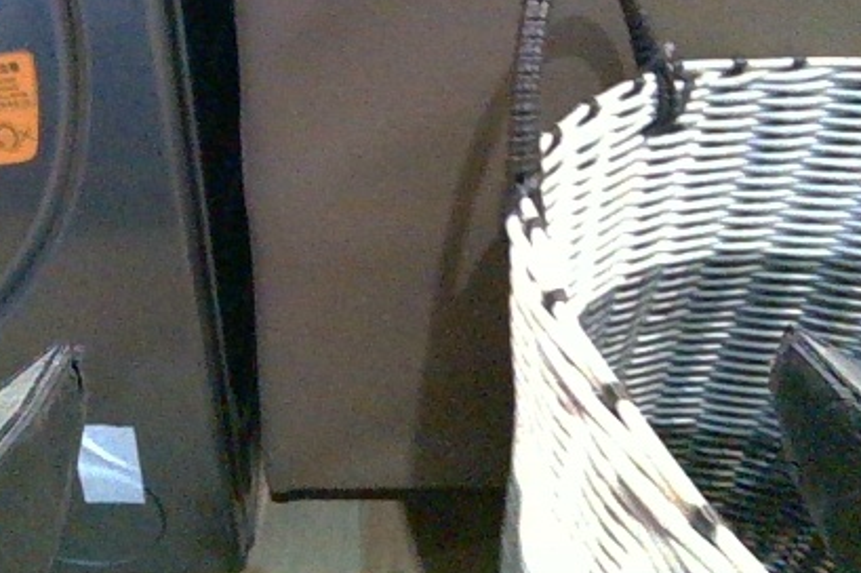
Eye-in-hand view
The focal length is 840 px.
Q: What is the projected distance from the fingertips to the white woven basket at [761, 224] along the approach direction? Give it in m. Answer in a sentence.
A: The forward distance from the fingertips along the gripper's pointing direction to the white woven basket at [761, 224] is 0.310 m.
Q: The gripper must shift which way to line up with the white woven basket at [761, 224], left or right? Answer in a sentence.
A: Horizontally, the white woven basket at [761, 224] is offset from the gripper to the right.
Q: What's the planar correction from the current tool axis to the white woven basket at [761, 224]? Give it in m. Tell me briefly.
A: Shift 0.225 m to the right and 0.189 m down.
